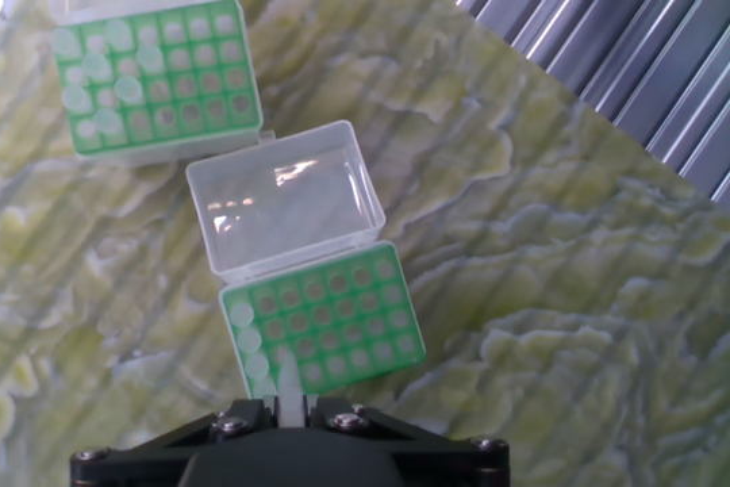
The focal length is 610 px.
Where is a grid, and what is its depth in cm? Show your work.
Position in the image: (157, 81)
Edge pixels: (61, 94), (249, 64)
Span in the image = √((249 - 61)² + (94 - 64)²) = 190 px
True span ≈ 12.0 cm
Depth = focal length × true span / span in the image = 610 × 12.0 / 190 = 38.5 cm
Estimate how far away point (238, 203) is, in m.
0.531
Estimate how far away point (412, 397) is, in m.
0.551
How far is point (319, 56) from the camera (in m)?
0.537
